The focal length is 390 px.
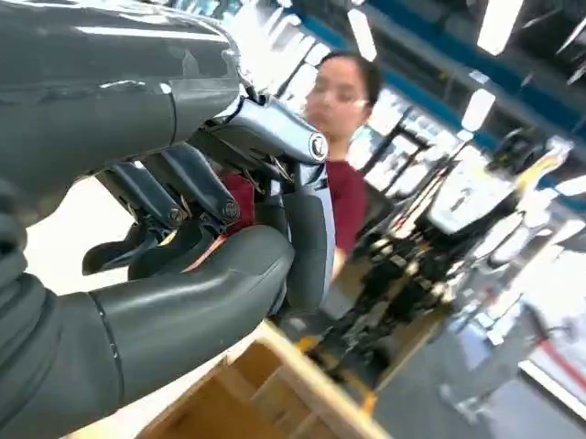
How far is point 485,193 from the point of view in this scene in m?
1.716

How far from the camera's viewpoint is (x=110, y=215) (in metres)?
0.529

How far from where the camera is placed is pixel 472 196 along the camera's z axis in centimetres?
173.1

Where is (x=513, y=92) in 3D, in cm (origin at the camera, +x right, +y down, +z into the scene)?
(179.9, -103.7, 316.5)

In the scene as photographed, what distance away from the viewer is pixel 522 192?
1710 millimetres

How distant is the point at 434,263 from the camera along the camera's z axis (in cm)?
180.2

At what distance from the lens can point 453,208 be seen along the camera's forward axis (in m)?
1.747

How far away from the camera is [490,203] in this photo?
1.705 metres

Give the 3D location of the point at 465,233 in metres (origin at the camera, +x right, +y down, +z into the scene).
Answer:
(0.778, 0.064, 1.756)

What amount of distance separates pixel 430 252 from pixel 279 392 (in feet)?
5.872

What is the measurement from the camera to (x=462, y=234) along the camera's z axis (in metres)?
1.751

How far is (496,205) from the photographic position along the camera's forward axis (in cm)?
170.2

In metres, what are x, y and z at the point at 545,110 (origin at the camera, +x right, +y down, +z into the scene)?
(2.007, -0.871, 3.074)
